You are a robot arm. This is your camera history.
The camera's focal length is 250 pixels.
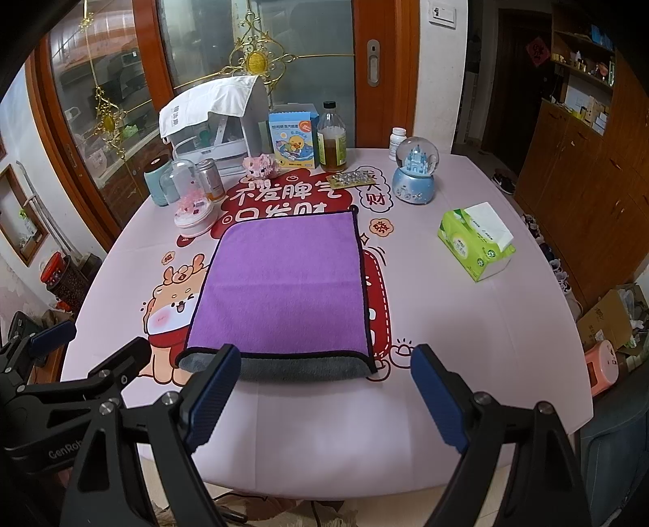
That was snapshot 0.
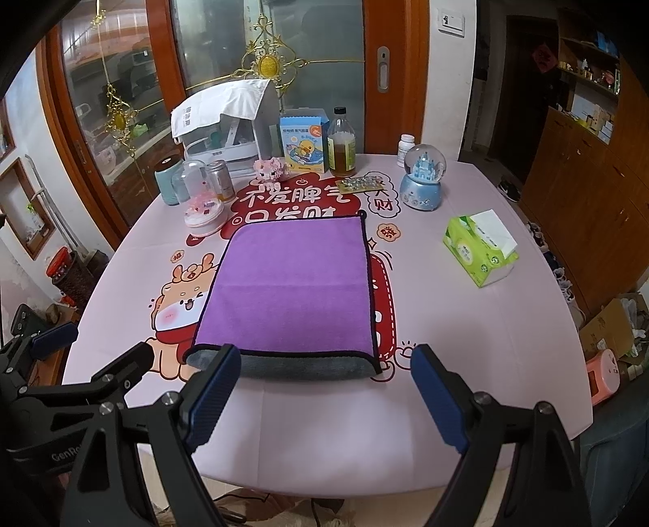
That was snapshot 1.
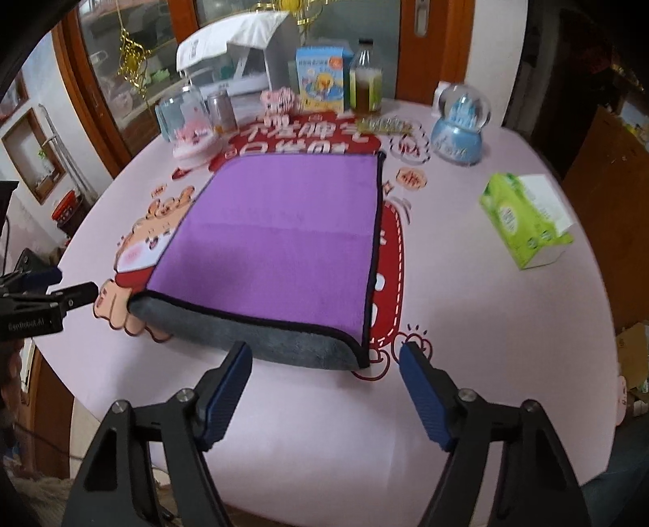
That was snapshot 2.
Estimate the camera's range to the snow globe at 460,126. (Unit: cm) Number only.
32.7
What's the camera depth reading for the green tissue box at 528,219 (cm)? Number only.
23.2
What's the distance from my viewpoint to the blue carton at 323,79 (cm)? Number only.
44.5
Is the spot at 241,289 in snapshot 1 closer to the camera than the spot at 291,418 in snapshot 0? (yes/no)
no
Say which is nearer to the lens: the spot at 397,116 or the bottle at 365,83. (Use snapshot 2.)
bottle at 365,83
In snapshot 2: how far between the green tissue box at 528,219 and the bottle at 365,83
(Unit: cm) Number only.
42.0
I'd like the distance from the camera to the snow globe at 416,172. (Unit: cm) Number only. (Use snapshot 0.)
48.8
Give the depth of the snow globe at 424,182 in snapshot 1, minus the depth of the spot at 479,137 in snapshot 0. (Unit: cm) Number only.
-202.1
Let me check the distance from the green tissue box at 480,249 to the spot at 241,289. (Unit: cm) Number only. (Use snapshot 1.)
43.3
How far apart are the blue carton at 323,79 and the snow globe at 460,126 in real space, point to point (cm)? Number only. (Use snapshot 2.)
33.7
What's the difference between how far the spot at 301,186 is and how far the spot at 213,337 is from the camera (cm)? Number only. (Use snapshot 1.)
27.0
